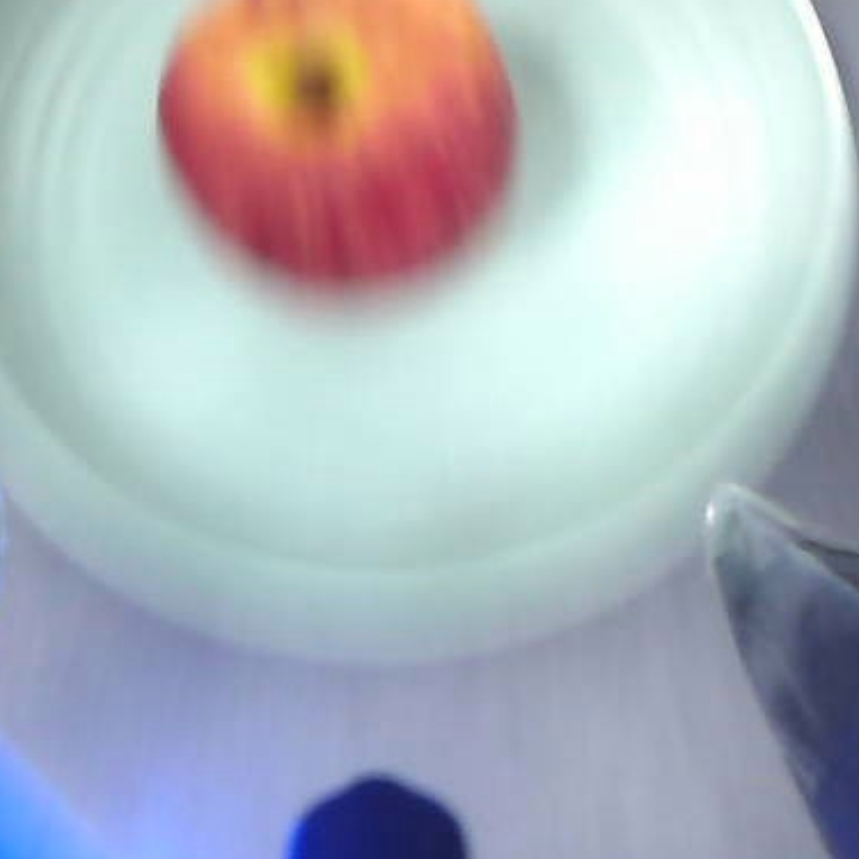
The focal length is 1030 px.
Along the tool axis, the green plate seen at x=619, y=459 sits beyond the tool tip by 8.6 centimetres.
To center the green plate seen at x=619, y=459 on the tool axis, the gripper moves 5.7 centimetres to the right and 4.0 centimetres down.
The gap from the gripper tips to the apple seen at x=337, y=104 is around 7.9 centimetres.
